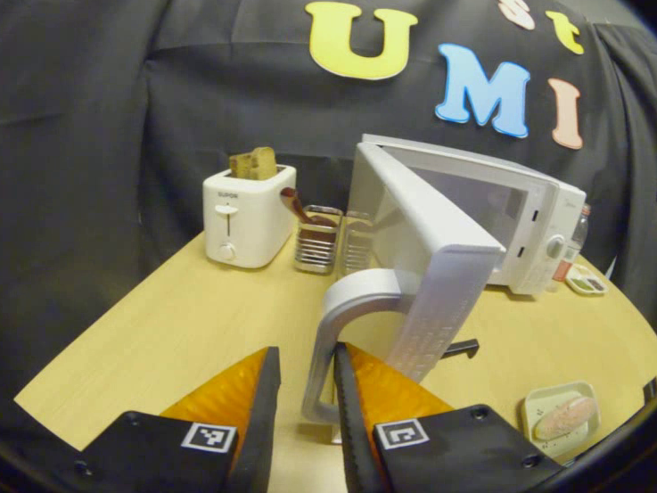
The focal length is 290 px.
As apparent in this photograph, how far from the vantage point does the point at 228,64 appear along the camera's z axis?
66.6cm

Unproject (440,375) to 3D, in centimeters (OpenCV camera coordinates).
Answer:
(15.6, 20.2, 33.3)

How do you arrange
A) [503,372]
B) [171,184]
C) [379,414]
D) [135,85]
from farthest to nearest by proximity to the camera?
[171,184] > [135,85] > [503,372] > [379,414]

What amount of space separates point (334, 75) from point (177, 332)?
0.851 metres

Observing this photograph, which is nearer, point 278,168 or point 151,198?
point 278,168

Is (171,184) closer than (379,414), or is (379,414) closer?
(379,414)

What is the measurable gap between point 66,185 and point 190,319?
0.539m

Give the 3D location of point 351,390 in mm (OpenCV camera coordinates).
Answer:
(10, 66, 101)

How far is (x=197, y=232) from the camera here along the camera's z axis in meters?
0.941

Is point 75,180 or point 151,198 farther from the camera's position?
point 151,198

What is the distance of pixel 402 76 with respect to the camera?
723 mm

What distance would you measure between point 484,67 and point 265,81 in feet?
2.460

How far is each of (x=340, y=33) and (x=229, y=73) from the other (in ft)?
1.248

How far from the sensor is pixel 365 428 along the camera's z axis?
0.249 ft

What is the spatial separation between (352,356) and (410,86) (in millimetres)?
908

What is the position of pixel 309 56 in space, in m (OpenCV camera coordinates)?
(-0.042, -0.648, 0.682)

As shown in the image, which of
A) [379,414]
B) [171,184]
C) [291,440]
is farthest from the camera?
[171,184]

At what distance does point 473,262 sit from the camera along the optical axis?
10.3 cm

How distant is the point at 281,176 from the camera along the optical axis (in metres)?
0.571

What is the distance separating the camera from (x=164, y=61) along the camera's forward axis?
2.029 feet

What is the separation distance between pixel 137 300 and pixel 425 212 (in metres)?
0.460

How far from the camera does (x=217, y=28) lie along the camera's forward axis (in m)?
0.596

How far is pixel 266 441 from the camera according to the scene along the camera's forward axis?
6.8 cm
